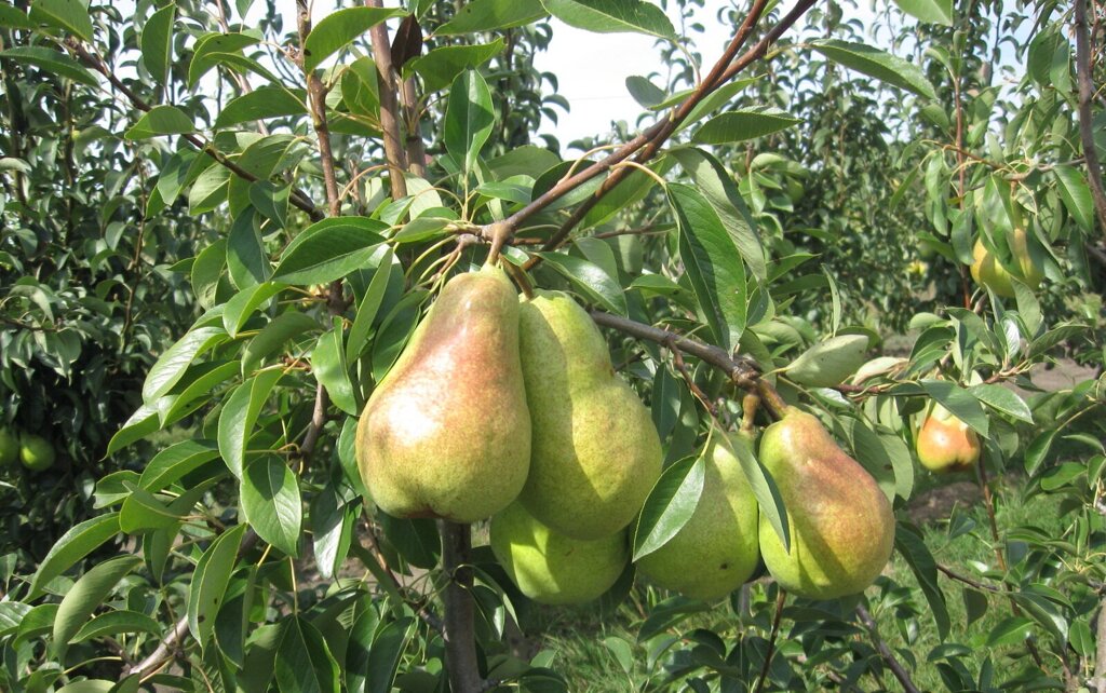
<question>Can I get the width of the pear located at (x=452, y=410)? Roughly is fine. Answer in a sentence.</question>
<answer>The real-world width of the pear located at (x=452, y=410) is close to 70 mm.</answer>
<question>How far away from the viewer does the pear located at (x=452, y=410) sit? Roughly is fine. Answer in a sentence.</question>
<answer>The distance between the lens and the pear located at (x=452, y=410) is 485 mm.</answer>
<question>How long is it, the pear located at (x=452, y=410)? Roughly is fine. Answer in a sentence.</question>
<answer>Physically, the pear located at (x=452, y=410) is about 115 mm in length.</answer>
